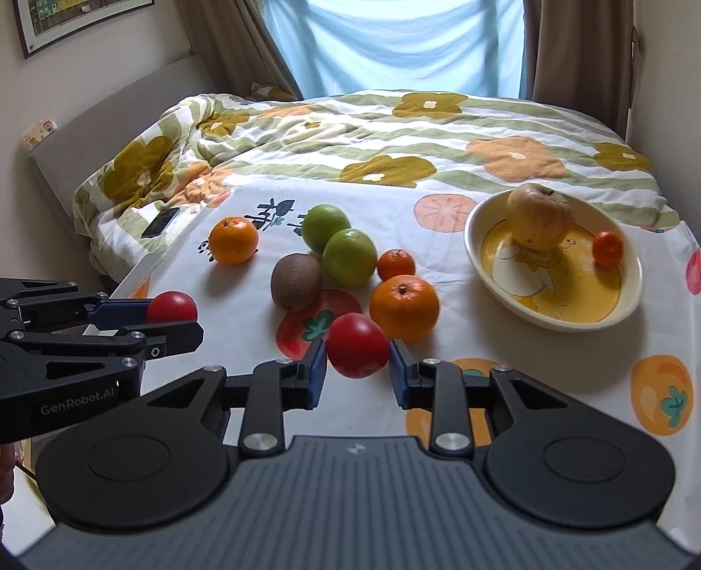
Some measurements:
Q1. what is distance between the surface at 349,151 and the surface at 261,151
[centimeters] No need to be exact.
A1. 33

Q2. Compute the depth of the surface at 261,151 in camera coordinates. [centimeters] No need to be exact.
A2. 106

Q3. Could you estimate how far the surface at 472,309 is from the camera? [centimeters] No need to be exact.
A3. 28

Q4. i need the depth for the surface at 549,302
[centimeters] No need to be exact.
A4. 26

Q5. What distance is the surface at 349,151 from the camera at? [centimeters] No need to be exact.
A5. 96

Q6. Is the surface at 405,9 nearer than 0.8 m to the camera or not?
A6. nope

